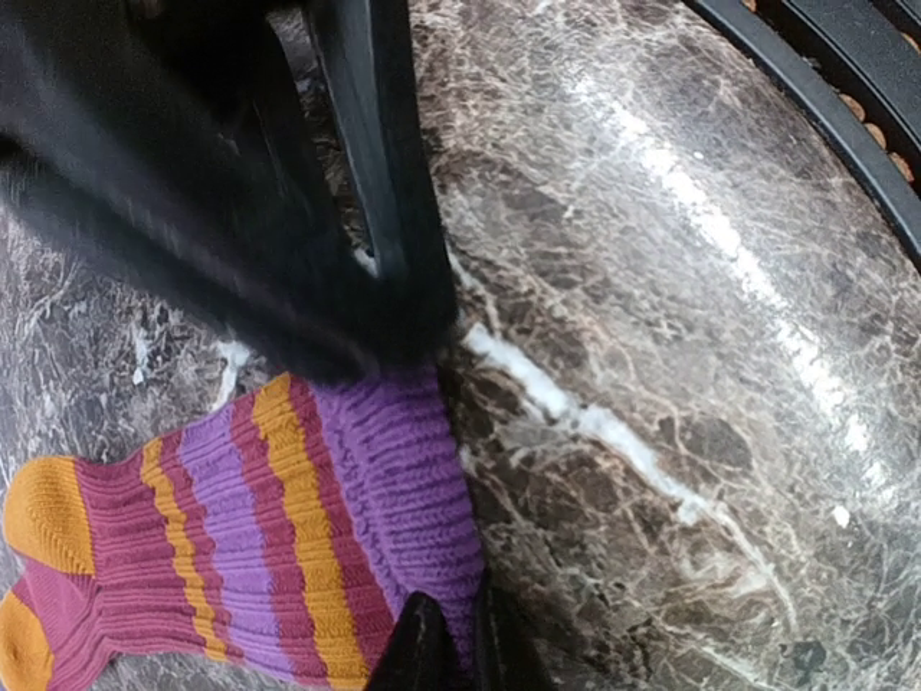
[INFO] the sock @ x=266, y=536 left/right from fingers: left by 45mm
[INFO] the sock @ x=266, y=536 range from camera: 106mm
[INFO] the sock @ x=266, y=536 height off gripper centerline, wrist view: up by 3mm
